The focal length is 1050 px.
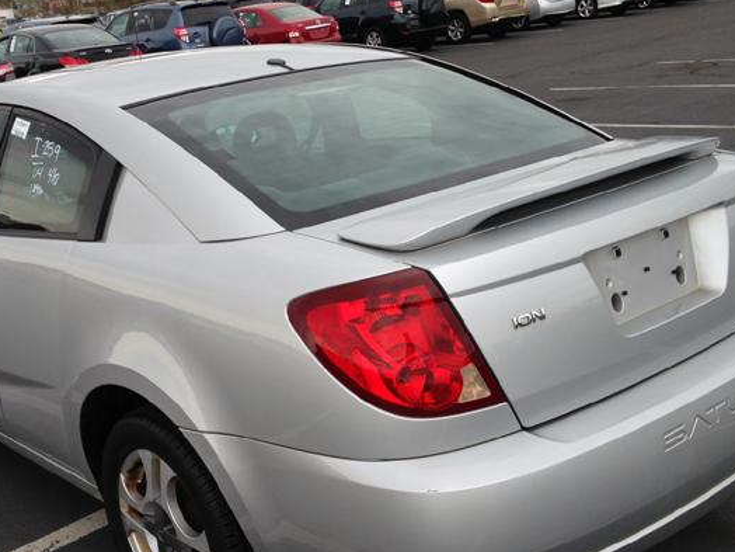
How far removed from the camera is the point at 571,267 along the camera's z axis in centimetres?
247

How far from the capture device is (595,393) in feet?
8.12

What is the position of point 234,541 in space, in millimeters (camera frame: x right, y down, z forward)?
(-332, 664, 2607)

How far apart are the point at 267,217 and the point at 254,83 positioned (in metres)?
0.88

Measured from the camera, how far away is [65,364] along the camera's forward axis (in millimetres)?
3047

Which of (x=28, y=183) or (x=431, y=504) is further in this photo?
(x=28, y=183)

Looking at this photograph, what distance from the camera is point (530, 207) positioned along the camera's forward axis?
8.51 ft

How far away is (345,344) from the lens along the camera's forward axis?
2.31m

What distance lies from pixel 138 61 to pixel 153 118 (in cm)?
91

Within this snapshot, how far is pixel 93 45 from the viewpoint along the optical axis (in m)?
16.1

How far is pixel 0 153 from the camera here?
11.6 ft

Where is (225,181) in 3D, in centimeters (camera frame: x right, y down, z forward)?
(-38, -25, 279)

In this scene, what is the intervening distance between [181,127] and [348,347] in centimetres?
107

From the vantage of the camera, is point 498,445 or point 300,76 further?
point 300,76

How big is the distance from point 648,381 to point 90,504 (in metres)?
2.24

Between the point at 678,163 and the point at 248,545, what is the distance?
5.14ft

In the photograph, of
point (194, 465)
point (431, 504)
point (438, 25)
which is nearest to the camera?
point (431, 504)

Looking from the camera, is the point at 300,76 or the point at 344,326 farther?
the point at 300,76

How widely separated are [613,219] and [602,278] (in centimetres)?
15

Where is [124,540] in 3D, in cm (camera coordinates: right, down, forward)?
(-73, 79, 309)

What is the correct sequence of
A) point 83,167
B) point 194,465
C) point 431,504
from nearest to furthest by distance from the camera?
point 431,504, point 194,465, point 83,167

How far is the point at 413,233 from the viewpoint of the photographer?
2.41m

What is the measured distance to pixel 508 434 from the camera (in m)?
2.34
